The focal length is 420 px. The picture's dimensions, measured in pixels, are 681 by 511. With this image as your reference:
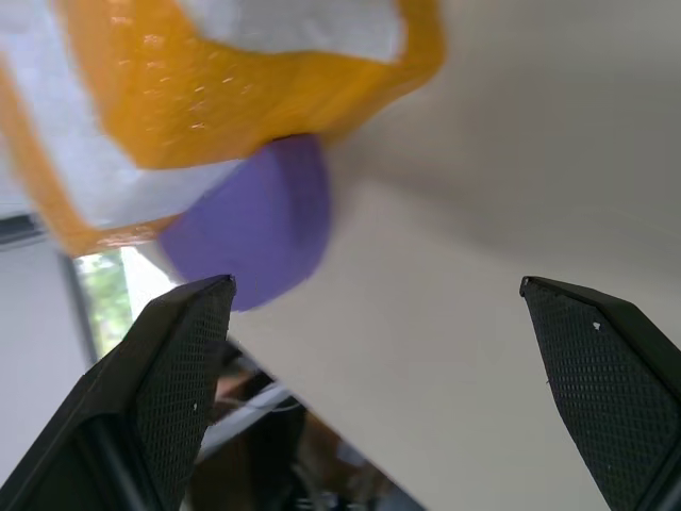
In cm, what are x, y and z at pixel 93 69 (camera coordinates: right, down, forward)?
(-6.8, -5.2, 11.6)

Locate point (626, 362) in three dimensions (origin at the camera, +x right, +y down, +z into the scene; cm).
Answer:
(4.7, 1.8, 6.8)

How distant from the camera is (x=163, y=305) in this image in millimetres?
78

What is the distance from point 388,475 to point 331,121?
212mm

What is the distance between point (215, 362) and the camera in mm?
87

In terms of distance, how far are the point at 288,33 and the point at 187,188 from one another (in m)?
0.08

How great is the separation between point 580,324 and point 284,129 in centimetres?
10.8

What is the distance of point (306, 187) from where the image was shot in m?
0.16

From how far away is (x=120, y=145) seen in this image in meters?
0.13

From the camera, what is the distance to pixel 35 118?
153 millimetres

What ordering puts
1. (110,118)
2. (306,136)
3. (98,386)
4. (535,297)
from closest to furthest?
(98,386) → (535,297) → (110,118) → (306,136)

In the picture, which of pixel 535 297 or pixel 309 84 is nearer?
pixel 535 297

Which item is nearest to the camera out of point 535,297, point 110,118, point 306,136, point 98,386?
point 98,386

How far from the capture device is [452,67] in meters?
0.15

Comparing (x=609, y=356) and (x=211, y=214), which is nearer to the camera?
(x=609, y=356)

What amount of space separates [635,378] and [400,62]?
11.4cm

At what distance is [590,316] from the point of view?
77mm

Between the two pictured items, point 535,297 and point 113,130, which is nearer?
point 535,297

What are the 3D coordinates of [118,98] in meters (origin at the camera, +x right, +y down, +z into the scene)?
(-0.060, -0.043, 0.114)

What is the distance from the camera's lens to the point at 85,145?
138mm

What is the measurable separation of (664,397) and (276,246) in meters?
0.13

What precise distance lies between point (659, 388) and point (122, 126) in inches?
5.37

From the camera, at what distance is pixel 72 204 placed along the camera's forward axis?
0.17m
